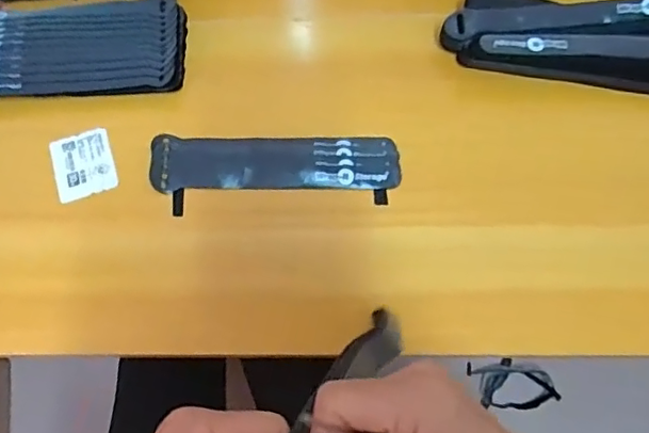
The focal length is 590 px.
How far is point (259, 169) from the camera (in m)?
0.472
